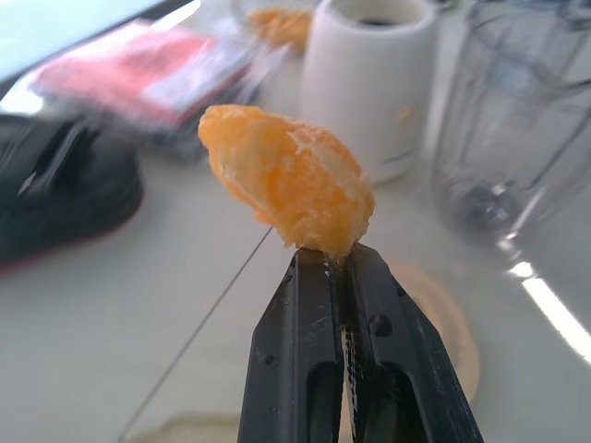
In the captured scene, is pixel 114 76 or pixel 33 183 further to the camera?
pixel 114 76

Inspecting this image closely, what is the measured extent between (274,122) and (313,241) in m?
0.029

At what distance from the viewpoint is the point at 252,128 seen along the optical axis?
0.270 ft

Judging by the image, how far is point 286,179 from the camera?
82 mm

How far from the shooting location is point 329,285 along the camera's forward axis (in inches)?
2.93

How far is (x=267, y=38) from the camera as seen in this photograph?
54.4 cm

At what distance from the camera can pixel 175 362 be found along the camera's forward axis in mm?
277

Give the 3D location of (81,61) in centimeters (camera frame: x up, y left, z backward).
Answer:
(19.1, 24.9, -42.9)

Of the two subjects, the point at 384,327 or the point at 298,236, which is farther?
the point at 298,236

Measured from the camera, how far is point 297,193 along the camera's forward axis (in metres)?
0.081

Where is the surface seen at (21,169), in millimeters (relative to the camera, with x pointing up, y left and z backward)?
(47, 237, -318)

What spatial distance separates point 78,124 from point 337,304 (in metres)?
0.380

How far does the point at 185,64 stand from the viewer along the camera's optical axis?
411mm

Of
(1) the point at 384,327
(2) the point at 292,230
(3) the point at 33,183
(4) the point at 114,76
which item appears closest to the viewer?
(1) the point at 384,327

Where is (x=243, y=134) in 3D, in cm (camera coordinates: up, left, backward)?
(2.0, 1.1, -8.2)

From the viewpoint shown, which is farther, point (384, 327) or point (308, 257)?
point (308, 257)

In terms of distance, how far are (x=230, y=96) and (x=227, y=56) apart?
1.89 inches

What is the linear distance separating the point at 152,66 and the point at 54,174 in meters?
0.171

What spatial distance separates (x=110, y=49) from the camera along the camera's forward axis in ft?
1.438

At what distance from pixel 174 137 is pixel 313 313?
370 mm

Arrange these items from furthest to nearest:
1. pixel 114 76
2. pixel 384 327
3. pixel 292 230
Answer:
pixel 114 76
pixel 292 230
pixel 384 327

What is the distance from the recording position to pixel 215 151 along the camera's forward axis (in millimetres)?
85

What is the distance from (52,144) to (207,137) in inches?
12.82
